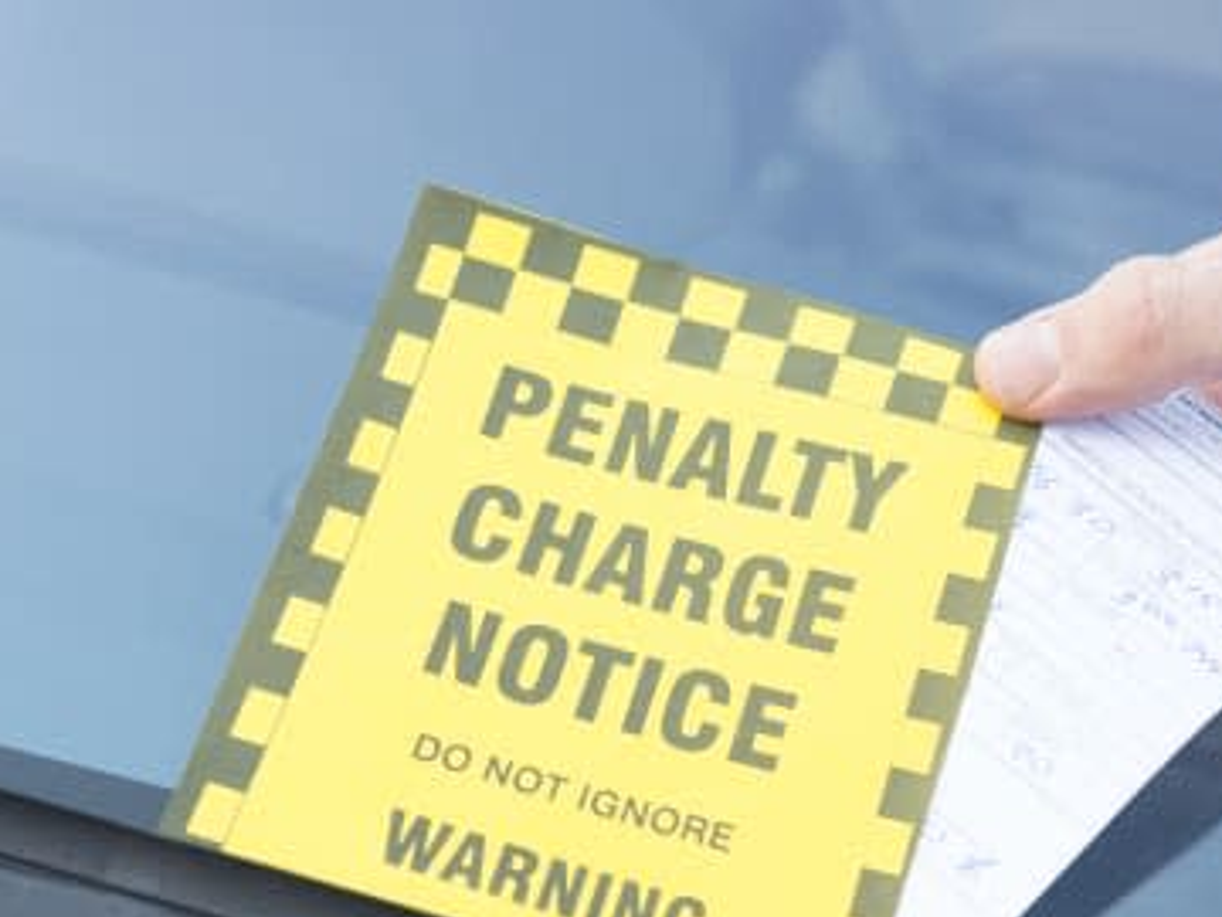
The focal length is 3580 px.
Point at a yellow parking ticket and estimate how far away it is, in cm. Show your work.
Pixel: (622, 613)
Edges: (229, 850), (969, 388)
Apparent span = √((969 - 229)² + (850 - 388)²) = 872 px
True span ≈ 15.0 cm
Depth = focal length × true span / apparent span = 3580 × 15.0 / 872 = 61.6 cm
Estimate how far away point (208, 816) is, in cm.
59.4
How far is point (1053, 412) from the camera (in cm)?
64.6
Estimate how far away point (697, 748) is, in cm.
60.4
